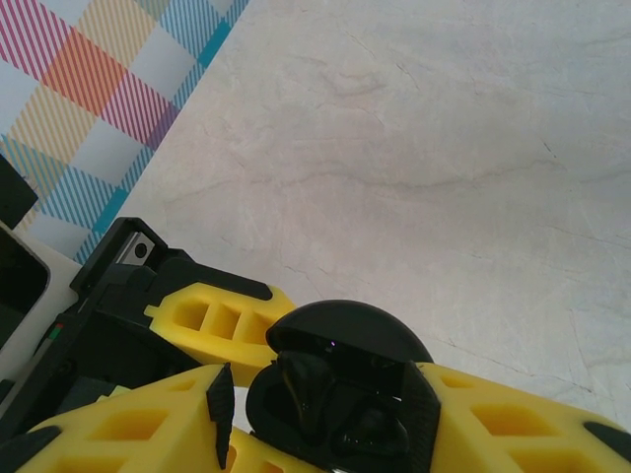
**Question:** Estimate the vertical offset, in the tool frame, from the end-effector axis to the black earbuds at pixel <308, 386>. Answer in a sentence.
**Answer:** Measured in the wrist cam image, the black earbuds at pixel <308, 386>'s vertical distance from the end effector's aim line is 0.4 cm down.

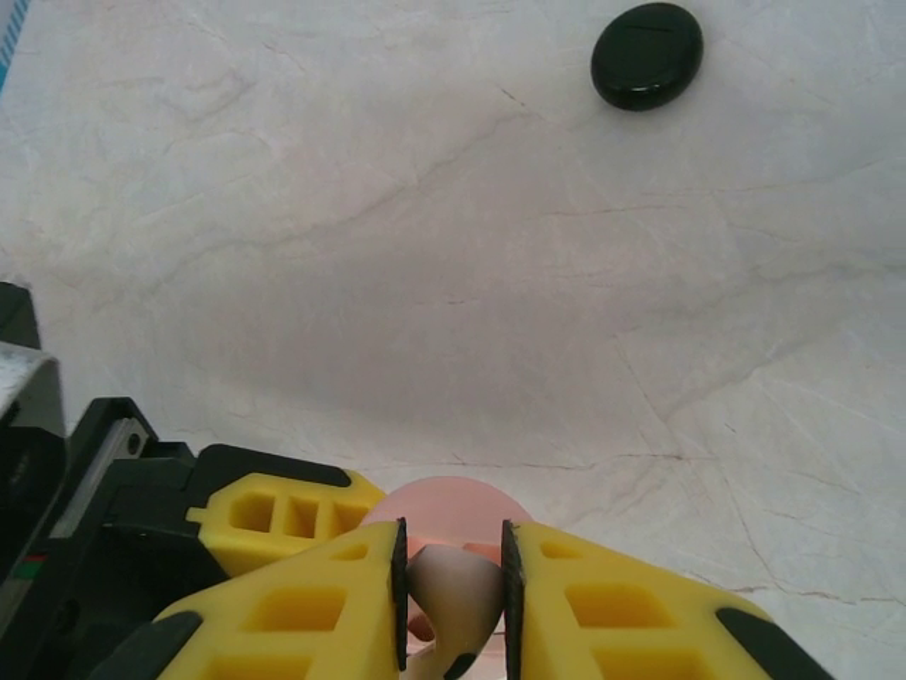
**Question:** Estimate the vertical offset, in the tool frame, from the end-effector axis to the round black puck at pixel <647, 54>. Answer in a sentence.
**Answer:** Measured in the wrist cam image, the round black puck at pixel <647, 54>'s vertical distance from the end effector's aim line is 7.9 cm up.

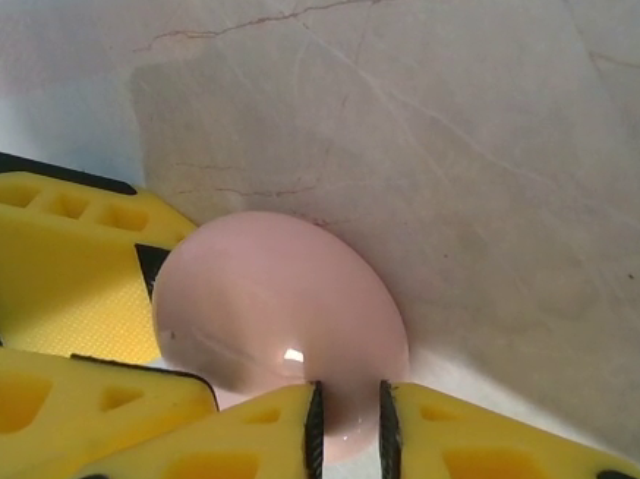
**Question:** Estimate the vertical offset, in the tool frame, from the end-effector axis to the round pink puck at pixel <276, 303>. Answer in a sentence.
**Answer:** Measured in the wrist cam image, the round pink puck at pixel <276, 303>'s vertical distance from the end effector's aim line is 1.5 cm up.

